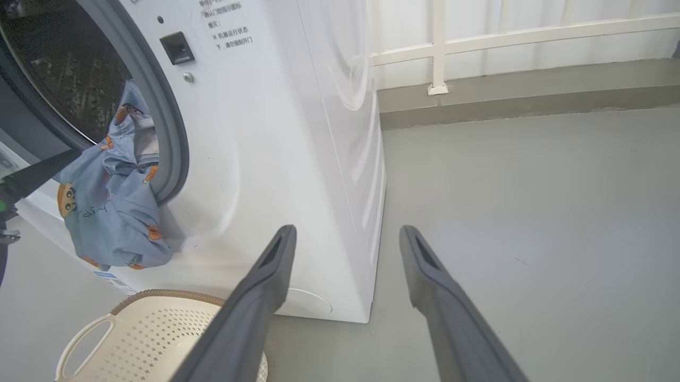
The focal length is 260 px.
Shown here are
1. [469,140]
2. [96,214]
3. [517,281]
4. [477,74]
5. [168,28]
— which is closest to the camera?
[168,28]

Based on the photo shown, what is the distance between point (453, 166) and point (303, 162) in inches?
21.96

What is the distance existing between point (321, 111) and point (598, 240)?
1.778 feet

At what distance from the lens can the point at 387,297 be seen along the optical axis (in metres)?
0.45

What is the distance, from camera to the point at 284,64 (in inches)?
6.76

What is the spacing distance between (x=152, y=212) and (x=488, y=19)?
0.97 m

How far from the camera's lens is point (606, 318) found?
347mm

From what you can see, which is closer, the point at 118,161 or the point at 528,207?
the point at 118,161

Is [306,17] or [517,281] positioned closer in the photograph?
[306,17]

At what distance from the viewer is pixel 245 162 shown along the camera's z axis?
232mm

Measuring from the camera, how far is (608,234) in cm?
44.1

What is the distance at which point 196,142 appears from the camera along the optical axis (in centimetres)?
25.0

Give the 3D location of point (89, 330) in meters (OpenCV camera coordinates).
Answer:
(-0.377, 0.210, 0.364)

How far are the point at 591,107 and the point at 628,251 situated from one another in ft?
1.69

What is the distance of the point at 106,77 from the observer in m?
0.46

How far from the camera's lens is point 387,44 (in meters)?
0.83

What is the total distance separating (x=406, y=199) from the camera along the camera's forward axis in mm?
617

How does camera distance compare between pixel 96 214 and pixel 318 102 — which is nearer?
pixel 318 102

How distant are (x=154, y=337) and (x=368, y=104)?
55.6 centimetres

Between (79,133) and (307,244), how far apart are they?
39.1 centimetres

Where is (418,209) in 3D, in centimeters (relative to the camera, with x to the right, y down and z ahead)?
(17.7, 4.2, 58.4)

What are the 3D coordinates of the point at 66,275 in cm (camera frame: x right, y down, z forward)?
(-78.6, 24.2, 69.6)

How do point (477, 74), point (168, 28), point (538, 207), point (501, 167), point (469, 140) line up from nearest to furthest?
1. point (168, 28)
2. point (538, 207)
3. point (501, 167)
4. point (469, 140)
5. point (477, 74)
